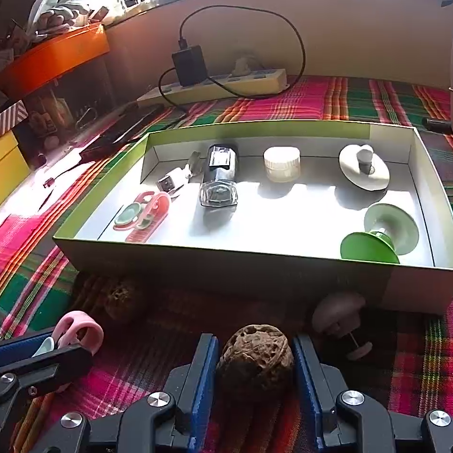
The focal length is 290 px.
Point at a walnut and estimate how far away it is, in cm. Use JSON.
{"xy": [254, 368], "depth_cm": 10.1}
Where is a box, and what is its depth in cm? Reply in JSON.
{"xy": [273, 226], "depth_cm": 18.7}
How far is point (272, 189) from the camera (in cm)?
21.1
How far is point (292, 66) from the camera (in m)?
0.432
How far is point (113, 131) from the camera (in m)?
0.362
